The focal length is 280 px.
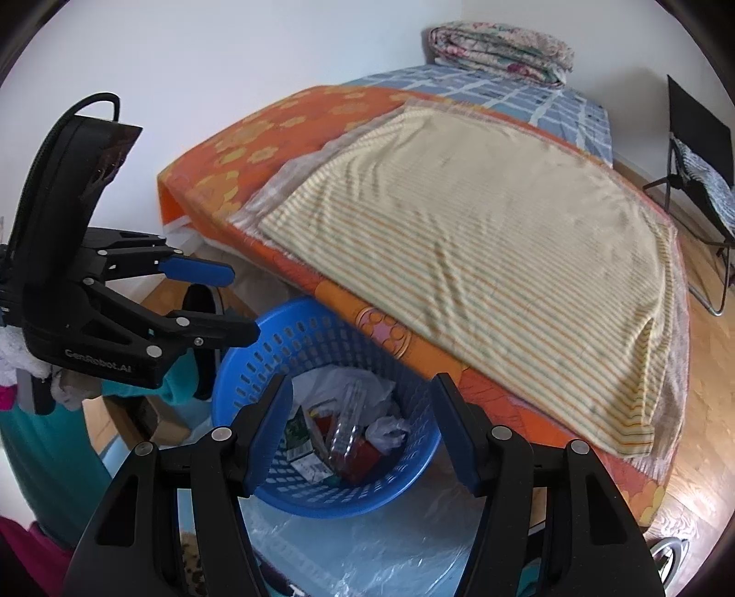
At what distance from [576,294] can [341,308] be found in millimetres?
244

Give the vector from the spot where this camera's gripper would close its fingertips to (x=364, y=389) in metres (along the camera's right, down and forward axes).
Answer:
(0.004, 0.097, 0.304)

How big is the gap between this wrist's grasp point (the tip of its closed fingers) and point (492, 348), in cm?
14.3

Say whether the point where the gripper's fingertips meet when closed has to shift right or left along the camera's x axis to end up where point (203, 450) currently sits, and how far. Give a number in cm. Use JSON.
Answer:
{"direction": "left", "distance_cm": 4.6}

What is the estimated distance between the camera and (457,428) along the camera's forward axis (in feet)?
0.269

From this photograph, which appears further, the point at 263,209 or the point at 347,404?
the point at 347,404

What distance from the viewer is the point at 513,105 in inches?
24.80

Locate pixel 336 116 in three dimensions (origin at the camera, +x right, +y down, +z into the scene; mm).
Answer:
(-55, -432, 545)

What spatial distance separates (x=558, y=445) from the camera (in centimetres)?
17.1

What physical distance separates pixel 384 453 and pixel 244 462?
392 mm

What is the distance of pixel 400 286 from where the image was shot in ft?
0.859

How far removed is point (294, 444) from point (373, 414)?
5.31 inches

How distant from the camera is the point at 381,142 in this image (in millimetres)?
412

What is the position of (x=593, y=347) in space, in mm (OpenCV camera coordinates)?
(223, 41, 202)

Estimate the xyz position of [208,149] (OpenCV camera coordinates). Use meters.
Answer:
(-0.401, -0.407, 0.583)

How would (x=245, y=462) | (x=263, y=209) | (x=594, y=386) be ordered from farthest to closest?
(x=263, y=209) > (x=594, y=386) > (x=245, y=462)

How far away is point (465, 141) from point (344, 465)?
0.568m

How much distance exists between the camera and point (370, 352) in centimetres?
41.2

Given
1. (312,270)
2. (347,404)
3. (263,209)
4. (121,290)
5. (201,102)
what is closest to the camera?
(312,270)

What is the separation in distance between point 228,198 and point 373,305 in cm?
32.4

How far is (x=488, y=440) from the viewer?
0.236ft

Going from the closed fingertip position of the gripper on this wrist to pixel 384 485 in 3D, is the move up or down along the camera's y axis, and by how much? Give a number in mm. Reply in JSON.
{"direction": "down", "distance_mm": 150}

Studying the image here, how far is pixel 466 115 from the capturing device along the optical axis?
46.2 cm

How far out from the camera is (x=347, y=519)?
38.1 centimetres

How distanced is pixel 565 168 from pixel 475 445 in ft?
1.648

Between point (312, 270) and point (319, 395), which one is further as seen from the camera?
point (319, 395)

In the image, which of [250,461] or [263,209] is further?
[263,209]
